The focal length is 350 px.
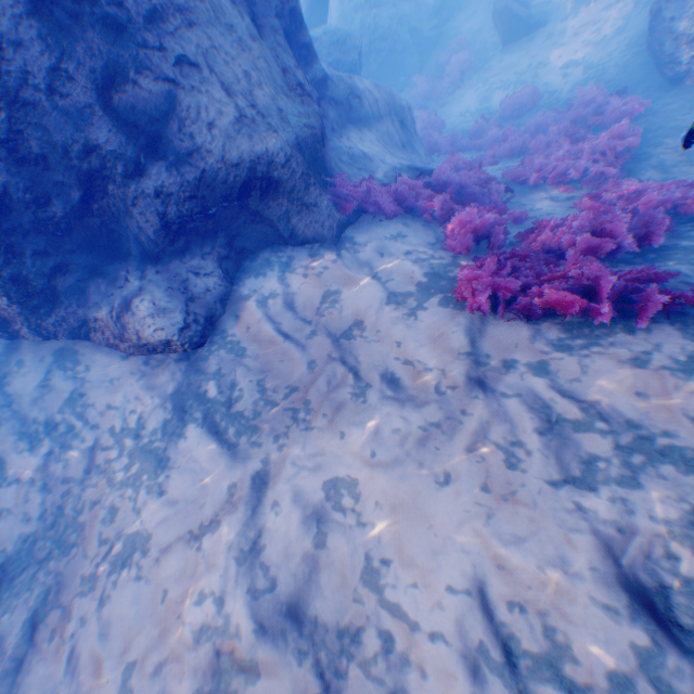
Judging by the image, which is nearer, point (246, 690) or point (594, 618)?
point (594, 618)

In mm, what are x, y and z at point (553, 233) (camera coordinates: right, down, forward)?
(3009, -1651, 5055)

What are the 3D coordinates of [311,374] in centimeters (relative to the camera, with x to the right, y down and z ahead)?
(-47, 37, 464)

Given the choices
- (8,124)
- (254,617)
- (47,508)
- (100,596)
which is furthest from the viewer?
(47,508)

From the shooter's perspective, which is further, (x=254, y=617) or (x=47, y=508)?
(x=47, y=508)

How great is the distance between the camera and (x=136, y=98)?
4809 mm

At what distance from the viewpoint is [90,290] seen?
5.61 metres

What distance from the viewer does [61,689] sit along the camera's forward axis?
320cm

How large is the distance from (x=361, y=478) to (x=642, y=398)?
266cm

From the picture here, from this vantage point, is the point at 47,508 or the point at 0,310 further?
the point at 0,310

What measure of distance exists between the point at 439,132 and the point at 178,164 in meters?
11.8

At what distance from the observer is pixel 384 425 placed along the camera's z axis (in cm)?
377

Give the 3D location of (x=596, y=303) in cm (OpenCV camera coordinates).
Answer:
(269, -47, 373)

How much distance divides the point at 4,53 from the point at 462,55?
17209mm

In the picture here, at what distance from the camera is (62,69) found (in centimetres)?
431

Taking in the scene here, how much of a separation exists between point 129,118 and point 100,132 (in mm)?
496

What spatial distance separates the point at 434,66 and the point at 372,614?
21.7 meters

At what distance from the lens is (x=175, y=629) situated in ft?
10.4

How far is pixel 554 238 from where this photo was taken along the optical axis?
4.96 meters

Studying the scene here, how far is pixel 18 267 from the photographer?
482cm

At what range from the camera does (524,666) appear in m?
2.27

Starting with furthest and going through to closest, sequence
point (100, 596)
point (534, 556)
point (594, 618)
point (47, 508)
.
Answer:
point (47, 508) → point (100, 596) → point (534, 556) → point (594, 618)

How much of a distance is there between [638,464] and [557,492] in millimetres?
660
